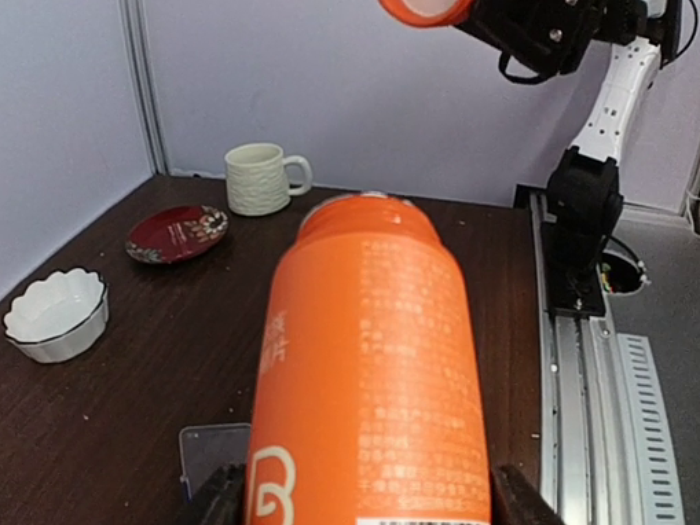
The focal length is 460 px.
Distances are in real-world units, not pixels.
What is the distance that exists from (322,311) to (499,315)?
0.437 meters

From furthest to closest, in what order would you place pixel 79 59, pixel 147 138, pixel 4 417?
pixel 147 138 > pixel 79 59 > pixel 4 417

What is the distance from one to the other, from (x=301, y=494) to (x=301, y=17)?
0.749m

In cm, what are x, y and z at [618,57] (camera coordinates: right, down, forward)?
(33.0, -25.3, 46.6)

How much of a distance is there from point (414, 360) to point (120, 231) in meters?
0.710

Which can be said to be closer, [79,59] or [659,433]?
[659,433]

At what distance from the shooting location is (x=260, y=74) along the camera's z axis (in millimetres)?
755

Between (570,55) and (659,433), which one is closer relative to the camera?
(570,55)

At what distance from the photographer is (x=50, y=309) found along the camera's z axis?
501 millimetres

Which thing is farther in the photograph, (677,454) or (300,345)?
(677,454)

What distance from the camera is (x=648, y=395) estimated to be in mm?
375

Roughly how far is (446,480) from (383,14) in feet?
2.308

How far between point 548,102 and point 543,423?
49.1 centimetres

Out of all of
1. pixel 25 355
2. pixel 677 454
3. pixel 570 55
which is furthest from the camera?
pixel 25 355

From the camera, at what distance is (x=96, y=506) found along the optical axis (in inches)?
12.30

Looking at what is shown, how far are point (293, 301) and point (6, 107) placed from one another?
70.4 cm

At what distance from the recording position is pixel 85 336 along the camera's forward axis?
1.475 ft

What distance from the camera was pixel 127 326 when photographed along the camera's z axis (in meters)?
0.498

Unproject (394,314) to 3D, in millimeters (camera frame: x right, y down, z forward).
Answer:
(9, 10, 92)

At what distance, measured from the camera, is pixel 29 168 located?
599 millimetres

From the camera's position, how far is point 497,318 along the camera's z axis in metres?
0.488

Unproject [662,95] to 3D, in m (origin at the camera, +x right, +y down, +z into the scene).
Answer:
(0.477, -0.254, 0.567)

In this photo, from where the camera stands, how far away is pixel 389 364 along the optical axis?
3.30 inches
